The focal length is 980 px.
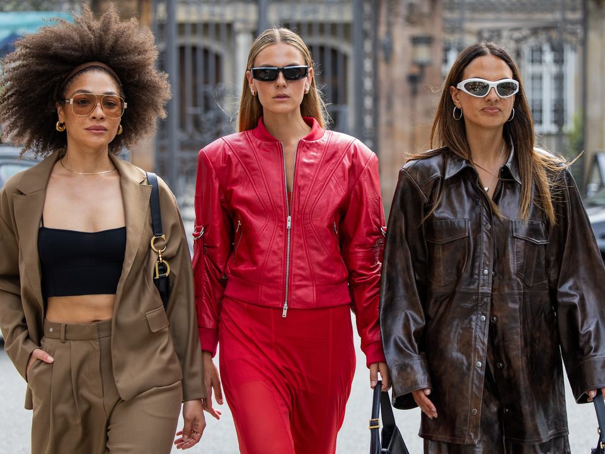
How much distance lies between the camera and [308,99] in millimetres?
4102

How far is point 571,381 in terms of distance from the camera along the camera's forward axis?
3.53 meters

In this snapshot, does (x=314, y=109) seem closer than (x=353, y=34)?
Yes

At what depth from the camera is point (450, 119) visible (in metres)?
3.74

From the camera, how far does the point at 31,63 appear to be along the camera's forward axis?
12.3 feet

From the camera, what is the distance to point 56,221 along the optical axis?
347 cm

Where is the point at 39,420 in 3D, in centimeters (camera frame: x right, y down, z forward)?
(-91, 67, 339)

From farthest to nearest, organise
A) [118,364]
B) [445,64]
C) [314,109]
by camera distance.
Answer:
[445,64], [314,109], [118,364]

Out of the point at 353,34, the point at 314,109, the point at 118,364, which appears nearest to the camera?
the point at 118,364

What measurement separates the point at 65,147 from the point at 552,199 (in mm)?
1859

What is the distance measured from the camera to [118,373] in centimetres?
335

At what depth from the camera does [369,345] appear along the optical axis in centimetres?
368

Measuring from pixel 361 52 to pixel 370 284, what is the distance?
12933 mm

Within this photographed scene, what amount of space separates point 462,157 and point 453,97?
0.84 feet

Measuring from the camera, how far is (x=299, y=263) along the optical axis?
372 cm

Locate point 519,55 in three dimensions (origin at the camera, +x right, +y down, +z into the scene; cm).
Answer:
(428, -338, 1924)

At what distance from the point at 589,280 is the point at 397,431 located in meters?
0.87

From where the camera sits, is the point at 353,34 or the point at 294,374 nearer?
the point at 294,374

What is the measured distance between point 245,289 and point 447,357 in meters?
0.83

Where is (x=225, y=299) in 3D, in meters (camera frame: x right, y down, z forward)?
(-0.30, 0.28, 3.84)

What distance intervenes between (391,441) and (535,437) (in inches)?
19.5

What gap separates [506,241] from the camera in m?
3.45
